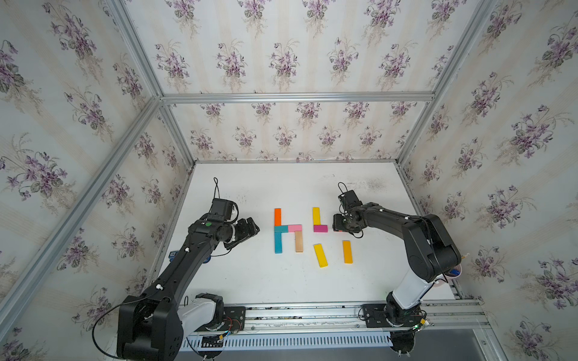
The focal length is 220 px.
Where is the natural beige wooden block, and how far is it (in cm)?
(299, 235), 93.9 cm
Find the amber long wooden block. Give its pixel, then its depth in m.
(348, 254), 0.889 m
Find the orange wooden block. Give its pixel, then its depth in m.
(278, 211), 1.013 m
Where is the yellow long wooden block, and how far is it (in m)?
(322, 262), 0.874 m
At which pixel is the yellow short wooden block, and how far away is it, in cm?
(316, 212), 101.2 cm
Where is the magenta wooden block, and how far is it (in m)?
(316, 228), 0.961 m
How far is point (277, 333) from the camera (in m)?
0.720
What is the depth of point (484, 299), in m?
0.770
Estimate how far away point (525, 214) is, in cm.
64.8
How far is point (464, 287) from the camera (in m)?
0.857
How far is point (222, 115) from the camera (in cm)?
105.0
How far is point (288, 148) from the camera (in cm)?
121.2
